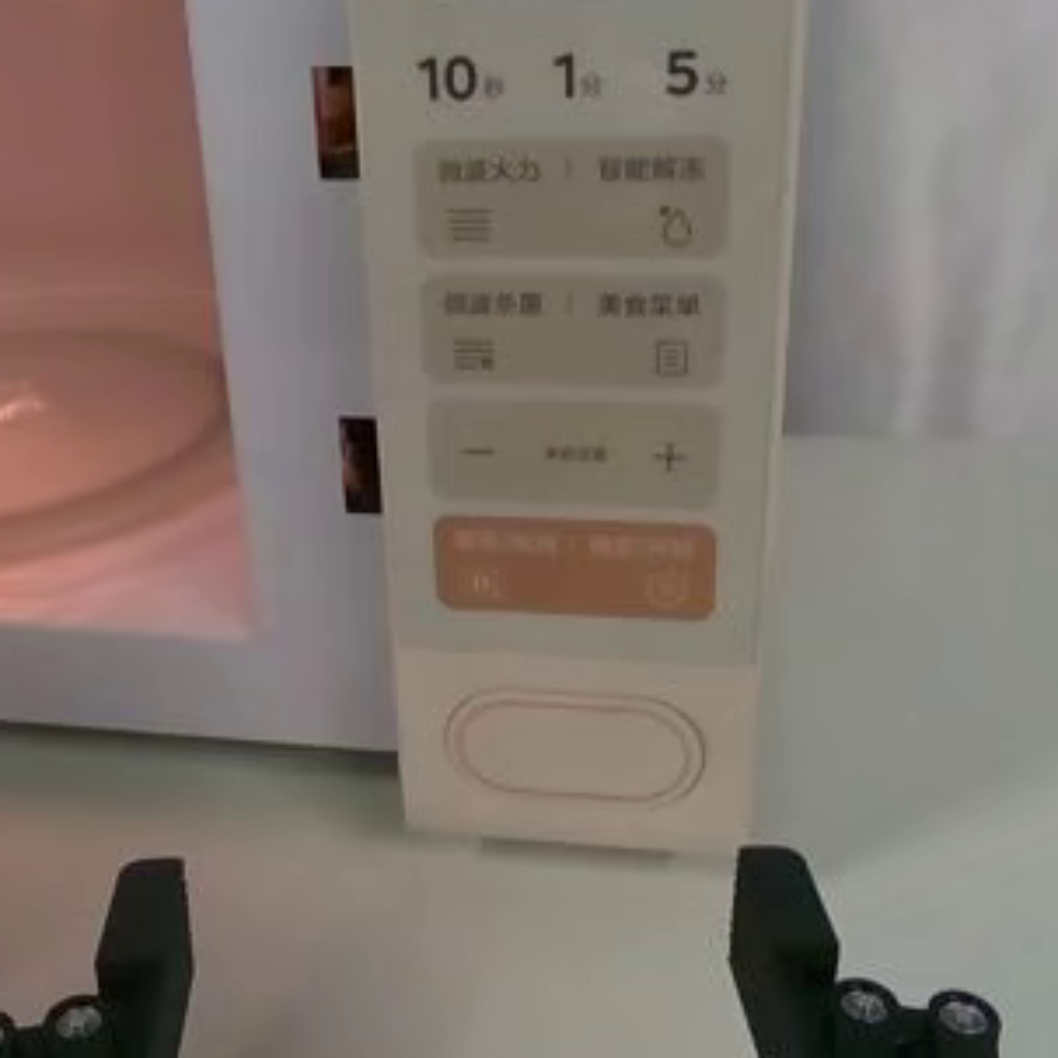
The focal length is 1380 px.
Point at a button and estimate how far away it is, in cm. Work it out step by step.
Location: (563, 745)
Edges: (445, 737), (702, 756)
Apparent span = √((702 − 445)² + (756 − 737)²) = 258 px
Physical span ≈ 5.8 cm
Distance = focal length × physical span / apparent span = 1380 × 5.8 / 258 = 31.0 cm
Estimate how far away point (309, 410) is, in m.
0.287
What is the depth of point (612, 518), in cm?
28.3
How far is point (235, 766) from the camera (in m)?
0.373
